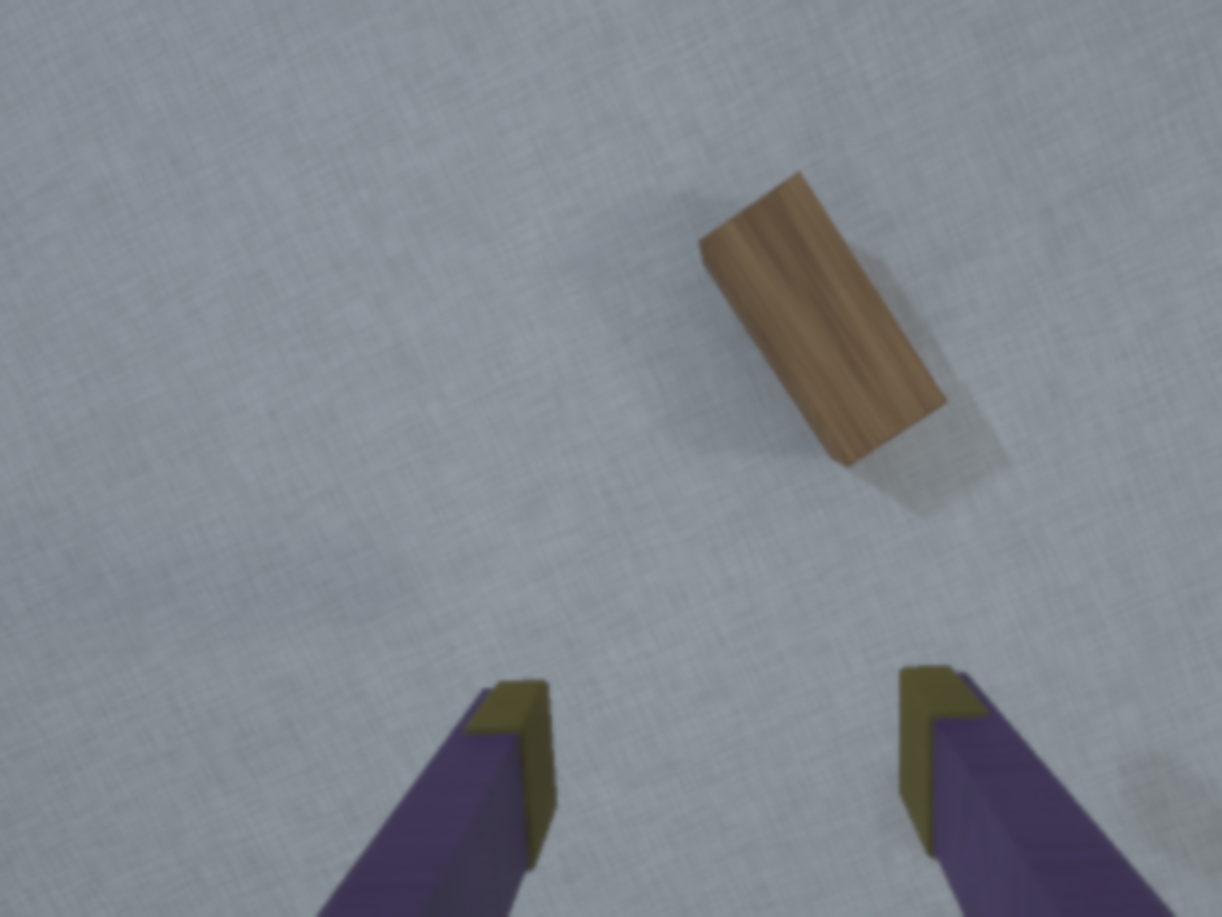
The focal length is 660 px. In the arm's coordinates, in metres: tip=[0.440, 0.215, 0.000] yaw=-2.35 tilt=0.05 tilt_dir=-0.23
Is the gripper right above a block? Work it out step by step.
Block: pixel (821, 322)
Going straight down, the gripper lands at: (727, 589)
Offset right in the image ~ 0.027 m
Offset up in the image ~ 0.080 m
Image right, in the arm's axes = (cos(yaw), sin(yaw)) = (cos(-2.35), sin(-2.35)) = (-0.703, -0.711)
Image up, in the arm's axes = (-sin(yaw), cos(yaw)) = (0.711, -0.703)
Move = offset right * image right + offset up * image up = 0.027 * (-0.703, -0.711) + 0.080 * (0.711, -0.703) = (0.038, -0.075) m
Target = tip + move = (0.440, 0.215) + (0.038, -0.075) = (0.478, 0.140) m
Length of the move = sqrt(0.038**2 + (-0.075)**2) = 0.084 m
Lined up (within 0.02 m)? 0.084 >= 0.02, so no
